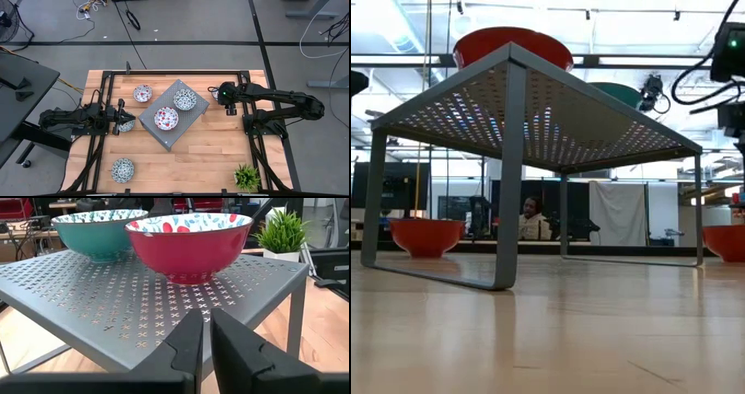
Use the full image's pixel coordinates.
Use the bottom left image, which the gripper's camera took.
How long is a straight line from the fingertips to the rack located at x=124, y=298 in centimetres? 12.9
